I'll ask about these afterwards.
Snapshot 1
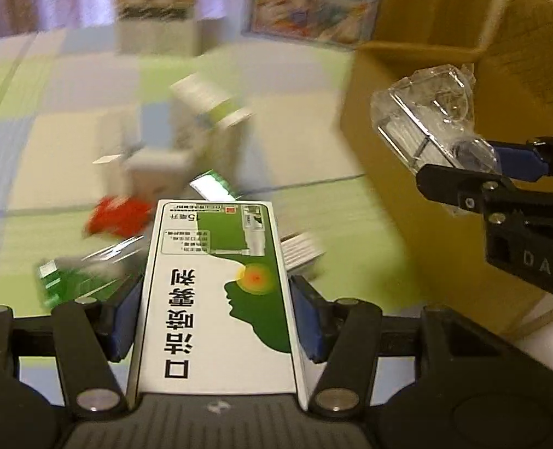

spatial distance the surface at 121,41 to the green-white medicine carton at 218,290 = 0.57 metres
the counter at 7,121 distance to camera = 0.44 metres
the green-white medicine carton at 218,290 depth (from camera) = 0.11 metres
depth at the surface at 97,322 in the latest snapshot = 0.09 metres
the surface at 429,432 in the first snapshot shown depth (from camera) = 0.06 metres
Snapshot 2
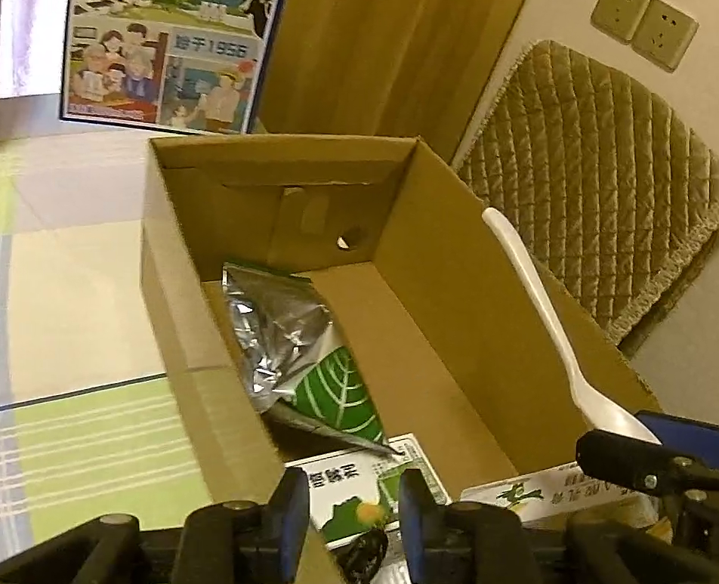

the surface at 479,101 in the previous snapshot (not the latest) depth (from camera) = 0.49 metres
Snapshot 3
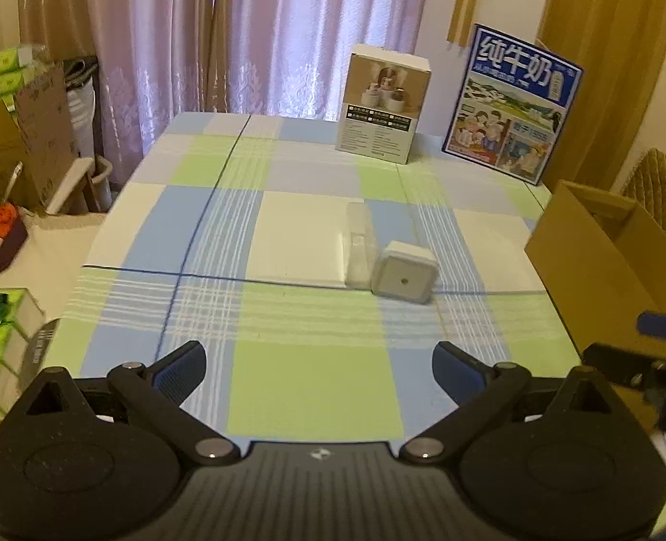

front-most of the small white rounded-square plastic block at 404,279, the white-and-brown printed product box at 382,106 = the small white rounded-square plastic block
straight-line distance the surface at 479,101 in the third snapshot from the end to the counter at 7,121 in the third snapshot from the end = 0.64 metres
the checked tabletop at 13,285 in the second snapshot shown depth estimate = 0.36 metres
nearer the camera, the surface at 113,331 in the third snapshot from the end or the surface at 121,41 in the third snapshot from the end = the surface at 113,331 in the third snapshot from the end
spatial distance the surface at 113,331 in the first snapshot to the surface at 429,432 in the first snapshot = 0.07 metres
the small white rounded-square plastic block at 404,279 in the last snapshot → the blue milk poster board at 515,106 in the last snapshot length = 0.46 metres
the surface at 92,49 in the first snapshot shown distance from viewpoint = 0.57 metres
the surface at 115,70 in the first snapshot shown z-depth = 0.54 metres
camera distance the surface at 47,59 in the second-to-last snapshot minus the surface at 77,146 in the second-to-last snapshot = 0.08 metres
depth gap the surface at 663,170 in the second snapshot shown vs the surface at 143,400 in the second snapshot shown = 0.28 metres
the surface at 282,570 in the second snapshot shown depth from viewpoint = 0.09 metres
